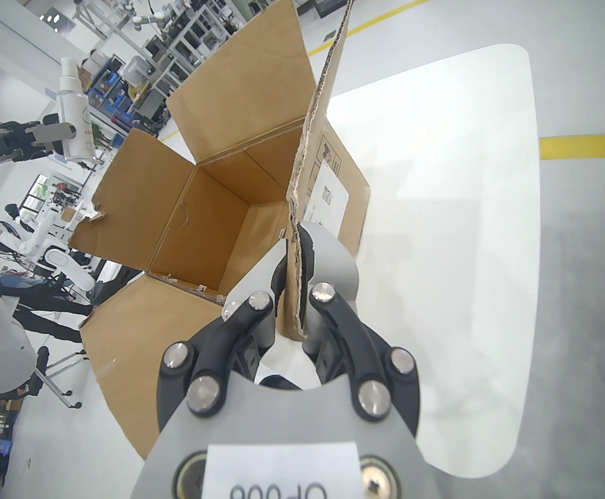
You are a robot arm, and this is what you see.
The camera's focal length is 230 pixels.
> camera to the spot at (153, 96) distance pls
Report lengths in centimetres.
402.6 cm.
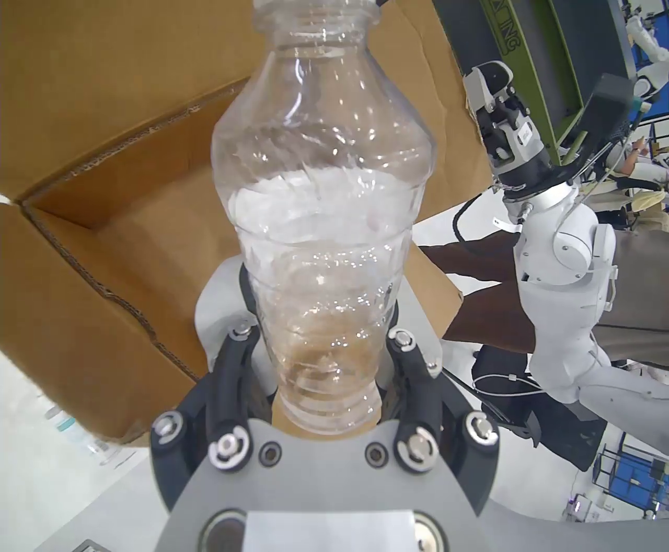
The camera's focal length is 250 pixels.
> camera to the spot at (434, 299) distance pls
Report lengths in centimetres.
31.4 cm.
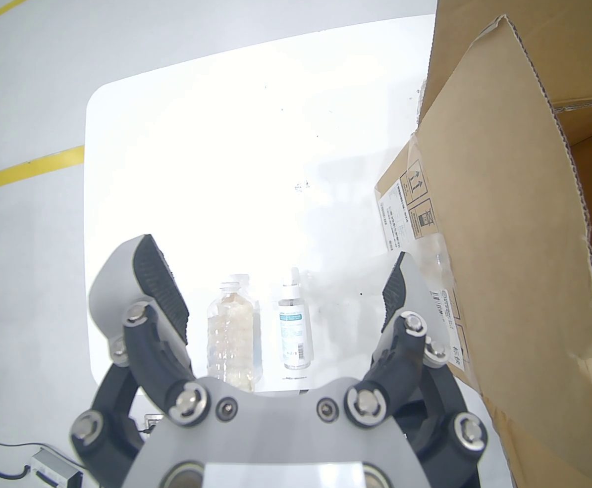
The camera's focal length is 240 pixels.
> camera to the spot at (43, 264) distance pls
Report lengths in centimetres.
103.7 cm.
